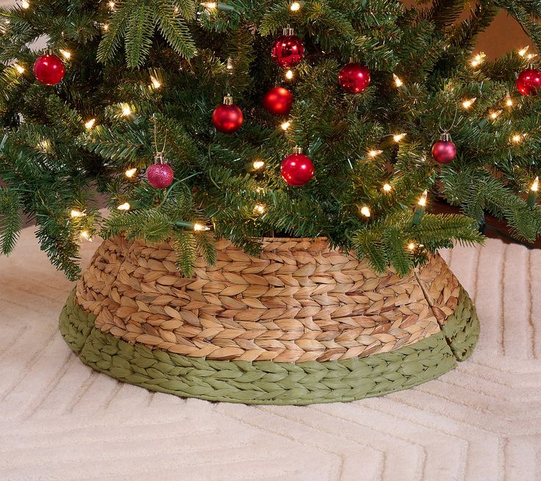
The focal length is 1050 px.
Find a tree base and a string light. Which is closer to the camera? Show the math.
Tree base: pixel (271, 372), depth ≈ 176.7 cm
String light: pixel (420, 208), depth ≈ 160.2 cm
Depths: 160.2 < 176.7
Closer to the camera: string light
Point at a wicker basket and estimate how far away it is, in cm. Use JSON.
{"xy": [266, 322], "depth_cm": 176.7}
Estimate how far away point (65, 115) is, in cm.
175.8
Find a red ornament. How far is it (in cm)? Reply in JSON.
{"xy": [287, 49], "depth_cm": 167.8}
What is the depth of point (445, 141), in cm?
162.8
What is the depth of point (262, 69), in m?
1.831
